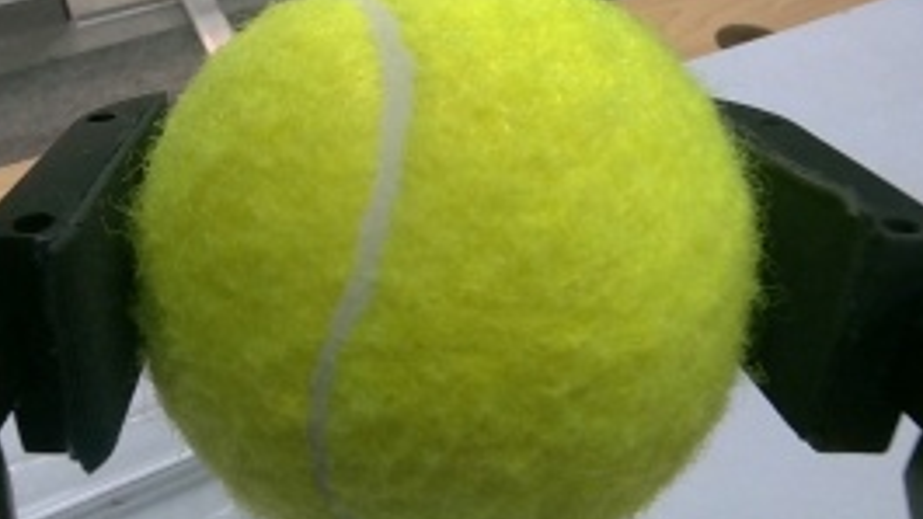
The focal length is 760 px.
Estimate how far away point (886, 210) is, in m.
0.078
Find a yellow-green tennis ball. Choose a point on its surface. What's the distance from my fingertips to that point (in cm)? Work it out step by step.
Where the fingertips would meet: pixel (408, 179), depth ≈ 10.8 cm
Yellow-green tennis ball: pixel (444, 221), depth ≈ 6.8 cm
Forward = object depth - fingertip depth = 6.8 - 10.8 = -4.0 cm
Right of the fingertips ≈ 0.1 cm
Down from the fingertips ≈ 0.5 cm
Distance = √(forward² + right² + down²) = √((-4.0)² + 0.1² + 0.5²) = 4.0 cm
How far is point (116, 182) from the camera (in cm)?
8.8
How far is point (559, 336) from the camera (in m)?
0.068
